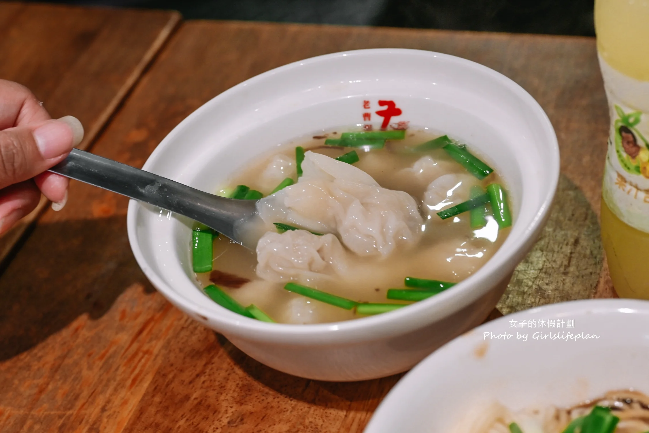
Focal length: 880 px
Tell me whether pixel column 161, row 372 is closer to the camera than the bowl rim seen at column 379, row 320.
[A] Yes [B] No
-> B
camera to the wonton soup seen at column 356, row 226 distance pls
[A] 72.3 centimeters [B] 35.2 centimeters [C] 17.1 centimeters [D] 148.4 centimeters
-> B
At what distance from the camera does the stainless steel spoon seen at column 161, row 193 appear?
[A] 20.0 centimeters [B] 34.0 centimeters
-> B
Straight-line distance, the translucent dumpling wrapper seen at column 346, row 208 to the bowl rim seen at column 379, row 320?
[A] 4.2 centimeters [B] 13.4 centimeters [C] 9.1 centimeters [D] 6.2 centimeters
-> C
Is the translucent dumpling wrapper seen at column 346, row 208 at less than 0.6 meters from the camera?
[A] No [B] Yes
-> B
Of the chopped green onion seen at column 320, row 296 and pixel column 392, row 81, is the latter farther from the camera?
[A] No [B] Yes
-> B
